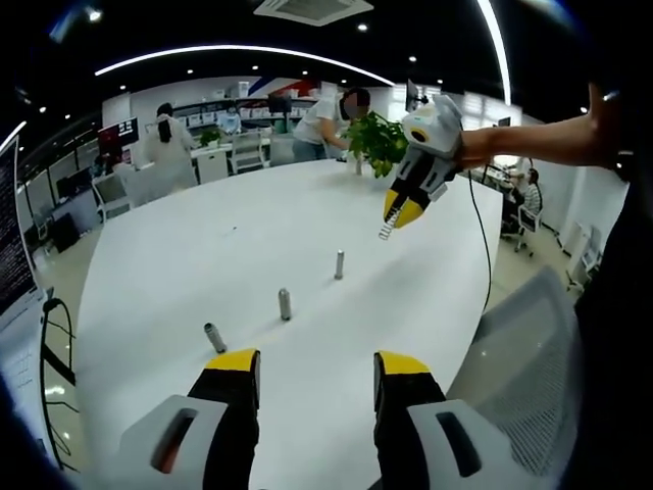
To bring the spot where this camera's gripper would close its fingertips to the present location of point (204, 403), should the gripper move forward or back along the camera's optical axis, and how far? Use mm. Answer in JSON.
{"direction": "back", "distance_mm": 61}

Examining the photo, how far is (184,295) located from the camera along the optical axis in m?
0.341

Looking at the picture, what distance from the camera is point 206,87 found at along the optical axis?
12.022 feet

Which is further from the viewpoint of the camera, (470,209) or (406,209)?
(470,209)

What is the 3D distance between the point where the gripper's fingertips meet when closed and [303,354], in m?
0.174

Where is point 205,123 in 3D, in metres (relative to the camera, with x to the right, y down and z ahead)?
(-2.807, -3.199, 3.982)

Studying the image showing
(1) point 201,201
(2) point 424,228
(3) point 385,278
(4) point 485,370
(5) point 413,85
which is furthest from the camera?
(5) point 413,85

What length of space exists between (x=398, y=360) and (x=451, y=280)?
0.392 m

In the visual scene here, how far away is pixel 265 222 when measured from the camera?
58.8 cm

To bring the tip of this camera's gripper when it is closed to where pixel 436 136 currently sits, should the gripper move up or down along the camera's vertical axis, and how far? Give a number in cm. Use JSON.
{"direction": "up", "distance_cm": 20.7}

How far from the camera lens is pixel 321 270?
1.384 feet

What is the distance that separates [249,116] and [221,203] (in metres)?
5.223

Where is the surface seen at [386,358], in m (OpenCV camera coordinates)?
(0.032, 0.052, 0.095)

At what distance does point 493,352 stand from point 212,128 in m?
5.893

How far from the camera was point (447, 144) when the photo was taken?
216mm

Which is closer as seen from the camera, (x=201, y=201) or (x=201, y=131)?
(x=201, y=201)

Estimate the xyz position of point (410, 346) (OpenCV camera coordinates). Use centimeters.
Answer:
(13.2, 13.5, 27.7)

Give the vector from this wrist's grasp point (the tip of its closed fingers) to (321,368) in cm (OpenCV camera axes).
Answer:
(-0.2, 8.8, 13.7)

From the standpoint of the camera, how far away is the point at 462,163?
0.259m

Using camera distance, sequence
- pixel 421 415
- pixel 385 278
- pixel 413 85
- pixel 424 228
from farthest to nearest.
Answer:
pixel 413 85
pixel 424 228
pixel 385 278
pixel 421 415

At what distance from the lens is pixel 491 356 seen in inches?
9.72

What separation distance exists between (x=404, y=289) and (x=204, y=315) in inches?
14.04

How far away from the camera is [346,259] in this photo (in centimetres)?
45.2

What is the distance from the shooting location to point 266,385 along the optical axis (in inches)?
8.95

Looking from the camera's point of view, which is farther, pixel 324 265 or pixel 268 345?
pixel 324 265

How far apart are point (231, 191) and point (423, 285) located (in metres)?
0.802

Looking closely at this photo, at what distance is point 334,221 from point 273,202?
0.242 meters
